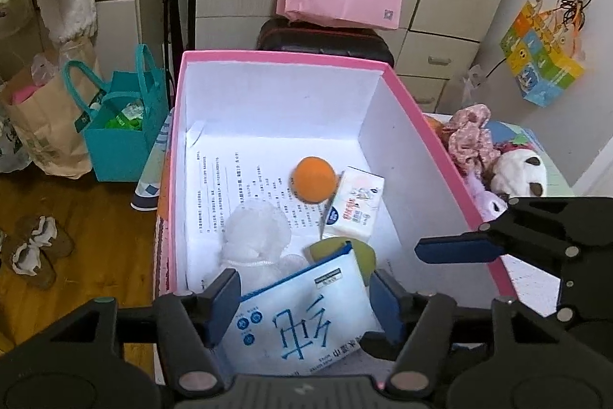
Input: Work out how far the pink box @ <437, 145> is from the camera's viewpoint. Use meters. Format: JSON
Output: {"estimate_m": 0.278}
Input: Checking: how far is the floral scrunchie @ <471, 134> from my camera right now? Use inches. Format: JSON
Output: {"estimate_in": 15.9}
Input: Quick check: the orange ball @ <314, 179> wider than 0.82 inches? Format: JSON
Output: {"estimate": true}
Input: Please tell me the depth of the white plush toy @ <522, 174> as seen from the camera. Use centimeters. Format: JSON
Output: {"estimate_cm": 35.5}
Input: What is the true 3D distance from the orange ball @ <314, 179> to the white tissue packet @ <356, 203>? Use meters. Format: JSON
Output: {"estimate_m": 0.044}
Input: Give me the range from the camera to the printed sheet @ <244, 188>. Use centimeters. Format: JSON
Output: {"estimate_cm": 34.5}
